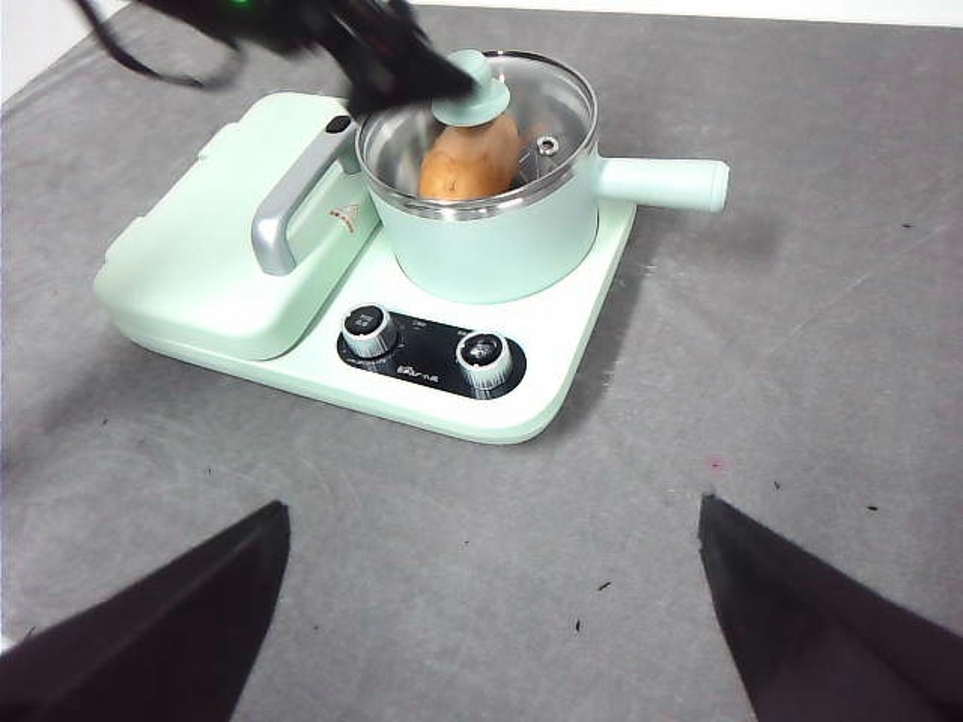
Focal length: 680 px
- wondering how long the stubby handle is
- Roughly 8.0 cm.
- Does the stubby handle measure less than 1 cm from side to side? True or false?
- False.
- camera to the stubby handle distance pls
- Roughly 42.4 cm.
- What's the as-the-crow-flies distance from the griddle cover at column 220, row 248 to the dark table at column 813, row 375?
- Roughly 42.0 cm.
